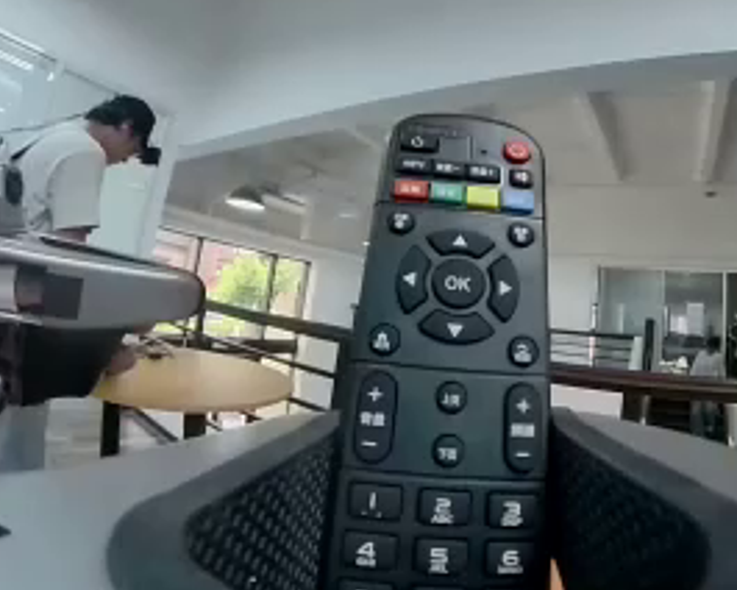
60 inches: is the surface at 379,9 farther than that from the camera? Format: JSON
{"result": true}
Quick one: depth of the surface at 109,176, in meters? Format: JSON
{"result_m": 2.927}
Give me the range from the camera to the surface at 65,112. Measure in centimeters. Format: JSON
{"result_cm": 260.6}
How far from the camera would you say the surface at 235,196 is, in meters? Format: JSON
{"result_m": 5.847}
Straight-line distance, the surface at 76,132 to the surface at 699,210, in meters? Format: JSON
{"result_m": 6.984}
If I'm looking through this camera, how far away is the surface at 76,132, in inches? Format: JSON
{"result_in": 46.9}
